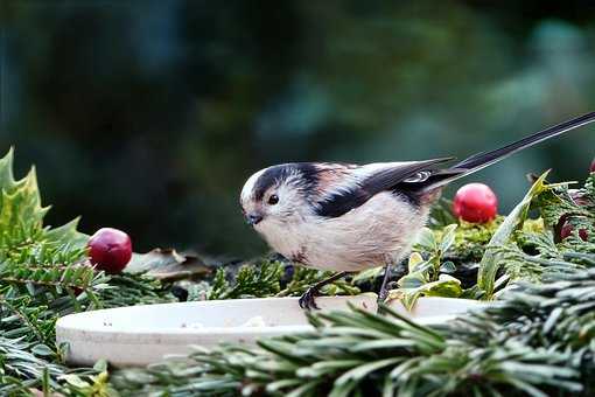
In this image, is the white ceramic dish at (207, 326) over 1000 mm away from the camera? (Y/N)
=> N
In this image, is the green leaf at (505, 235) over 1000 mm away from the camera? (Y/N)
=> N
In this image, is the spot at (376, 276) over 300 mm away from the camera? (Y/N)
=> Y
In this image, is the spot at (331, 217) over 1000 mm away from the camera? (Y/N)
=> N
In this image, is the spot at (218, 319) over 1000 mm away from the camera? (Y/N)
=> N
